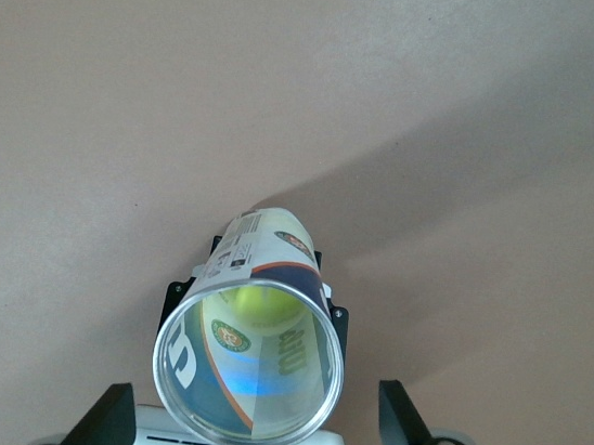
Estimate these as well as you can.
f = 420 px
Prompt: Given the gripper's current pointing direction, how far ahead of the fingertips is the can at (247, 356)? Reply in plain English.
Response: Depth-wise, along the approach, the can at (247, 356) lies in front of the fingers by 4.8 cm.

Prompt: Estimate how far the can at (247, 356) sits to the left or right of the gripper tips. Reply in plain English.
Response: The left/right gap between the gripper fingers and the can at (247, 356) measures 0.8 cm left.

